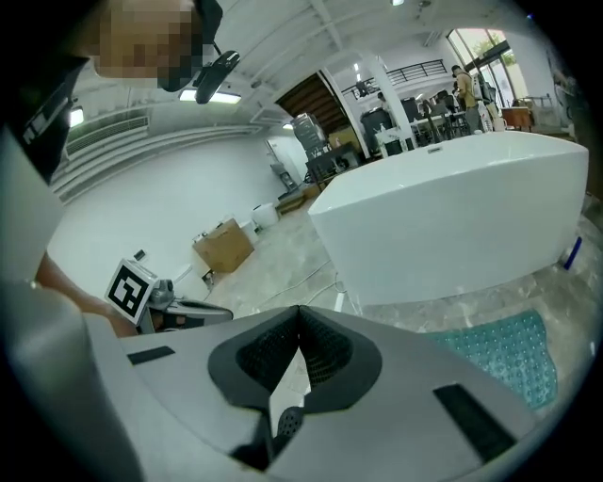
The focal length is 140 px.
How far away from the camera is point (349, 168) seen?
2903 mm

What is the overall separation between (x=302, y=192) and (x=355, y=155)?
163.0 centimetres

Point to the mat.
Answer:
(505, 353)

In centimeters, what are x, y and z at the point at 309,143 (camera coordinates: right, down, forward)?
(17.4, -226.7, 305.3)

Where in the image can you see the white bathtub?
[462, 212]

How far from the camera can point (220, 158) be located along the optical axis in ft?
9.31

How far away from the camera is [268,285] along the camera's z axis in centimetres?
127.7

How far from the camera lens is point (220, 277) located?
2071 millimetres

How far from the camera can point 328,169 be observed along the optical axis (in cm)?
319.7

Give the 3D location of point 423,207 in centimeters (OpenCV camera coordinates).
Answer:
(35.8, -9.0, 34.3)

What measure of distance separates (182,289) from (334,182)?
7.083ft

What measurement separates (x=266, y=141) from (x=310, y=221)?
3837mm

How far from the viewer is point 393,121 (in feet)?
7.12

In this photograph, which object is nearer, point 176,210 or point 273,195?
point 176,210

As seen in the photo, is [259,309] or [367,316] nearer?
[367,316]

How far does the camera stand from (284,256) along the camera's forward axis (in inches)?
64.57

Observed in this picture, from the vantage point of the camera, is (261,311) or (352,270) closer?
(352,270)

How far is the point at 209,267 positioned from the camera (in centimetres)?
240.1

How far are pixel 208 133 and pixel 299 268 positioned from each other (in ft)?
10.89
